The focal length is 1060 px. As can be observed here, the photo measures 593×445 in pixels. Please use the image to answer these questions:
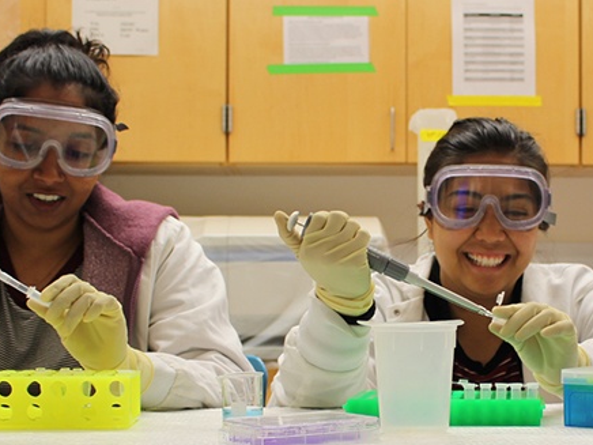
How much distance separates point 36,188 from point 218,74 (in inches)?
55.7

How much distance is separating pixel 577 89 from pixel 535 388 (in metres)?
2.13

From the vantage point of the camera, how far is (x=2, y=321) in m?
1.91

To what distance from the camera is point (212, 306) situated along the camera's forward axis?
6.27 ft

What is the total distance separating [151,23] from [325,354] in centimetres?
195

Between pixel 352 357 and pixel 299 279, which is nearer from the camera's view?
pixel 352 357

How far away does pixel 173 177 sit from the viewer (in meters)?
3.58

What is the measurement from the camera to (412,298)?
1884 millimetres

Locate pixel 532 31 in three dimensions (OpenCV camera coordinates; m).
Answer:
(0.72, -0.58, 3.18)

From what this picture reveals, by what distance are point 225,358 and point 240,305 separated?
1095 mm

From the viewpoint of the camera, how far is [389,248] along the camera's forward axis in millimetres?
3027

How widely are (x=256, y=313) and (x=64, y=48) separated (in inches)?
45.6

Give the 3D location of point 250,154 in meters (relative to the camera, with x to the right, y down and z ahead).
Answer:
(-0.13, -0.20, 3.22)

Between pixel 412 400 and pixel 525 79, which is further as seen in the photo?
pixel 525 79

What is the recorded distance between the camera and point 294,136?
10.5 ft

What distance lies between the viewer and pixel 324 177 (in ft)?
11.7

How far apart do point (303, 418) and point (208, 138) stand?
2.13 meters

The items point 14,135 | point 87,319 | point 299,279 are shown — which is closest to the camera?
point 87,319

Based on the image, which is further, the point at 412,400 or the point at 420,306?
the point at 420,306

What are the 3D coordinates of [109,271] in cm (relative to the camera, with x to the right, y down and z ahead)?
(-32, 9, 191)

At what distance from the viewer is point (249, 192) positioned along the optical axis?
3.54m

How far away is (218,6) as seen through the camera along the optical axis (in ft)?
10.6

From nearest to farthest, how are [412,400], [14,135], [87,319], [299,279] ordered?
[412,400] → [87,319] → [14,135] → [299,279]
